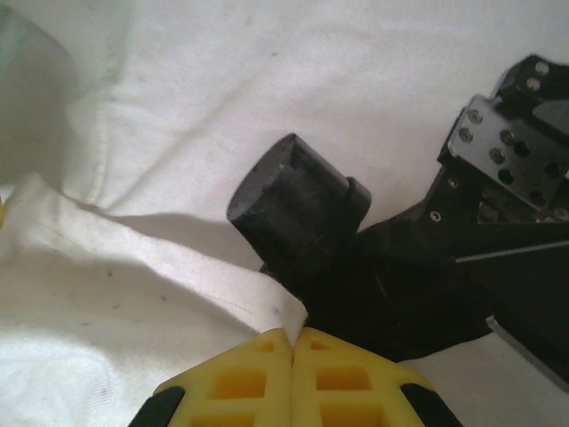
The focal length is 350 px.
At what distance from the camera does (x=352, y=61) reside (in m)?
0.108

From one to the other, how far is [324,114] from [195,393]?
85 mm

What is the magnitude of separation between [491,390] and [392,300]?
0.031 meters

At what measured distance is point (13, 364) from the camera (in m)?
0.109

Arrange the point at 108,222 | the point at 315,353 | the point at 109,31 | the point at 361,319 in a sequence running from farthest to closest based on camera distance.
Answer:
the point at 109,31 > the point at 108,222 > the point at 361,319 > the point at 315,353

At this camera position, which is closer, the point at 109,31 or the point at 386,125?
the point at 386,125

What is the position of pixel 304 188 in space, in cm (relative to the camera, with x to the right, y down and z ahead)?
(0.5, -0.8, 10.9)

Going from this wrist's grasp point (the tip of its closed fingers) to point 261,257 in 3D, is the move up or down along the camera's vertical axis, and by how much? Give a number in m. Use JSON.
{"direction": "up", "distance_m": 0.021}

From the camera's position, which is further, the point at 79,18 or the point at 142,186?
the point at 79,18

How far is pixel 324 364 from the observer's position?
0.232 ft

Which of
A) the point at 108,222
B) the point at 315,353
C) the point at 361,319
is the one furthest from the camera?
the point at 108,222

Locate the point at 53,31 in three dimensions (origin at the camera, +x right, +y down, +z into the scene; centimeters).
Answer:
(-11.6, -9.0, 17.1)

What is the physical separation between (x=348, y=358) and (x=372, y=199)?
46 mm

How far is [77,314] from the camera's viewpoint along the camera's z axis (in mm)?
112

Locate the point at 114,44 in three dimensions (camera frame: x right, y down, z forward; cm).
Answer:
(-7.7, -7.5, 15.2)

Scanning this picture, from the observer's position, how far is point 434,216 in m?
0.093

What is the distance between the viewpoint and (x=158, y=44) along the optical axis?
14.2 cm

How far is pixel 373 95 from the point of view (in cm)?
10.4

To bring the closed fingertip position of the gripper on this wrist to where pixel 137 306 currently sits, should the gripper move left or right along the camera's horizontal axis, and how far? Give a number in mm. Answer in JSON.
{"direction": "left", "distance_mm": 50}

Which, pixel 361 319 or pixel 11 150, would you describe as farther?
pixel 11 150

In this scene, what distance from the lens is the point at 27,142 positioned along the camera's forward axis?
0.158 meters

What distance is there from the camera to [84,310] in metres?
0.113

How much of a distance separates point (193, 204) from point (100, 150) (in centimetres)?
5.1

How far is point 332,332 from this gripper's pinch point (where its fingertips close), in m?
0.014

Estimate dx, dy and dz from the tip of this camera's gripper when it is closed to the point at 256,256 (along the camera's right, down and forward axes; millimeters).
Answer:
(-11, -21, 21)

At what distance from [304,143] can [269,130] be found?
1.4 centimetres

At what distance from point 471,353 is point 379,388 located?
4.0 cm
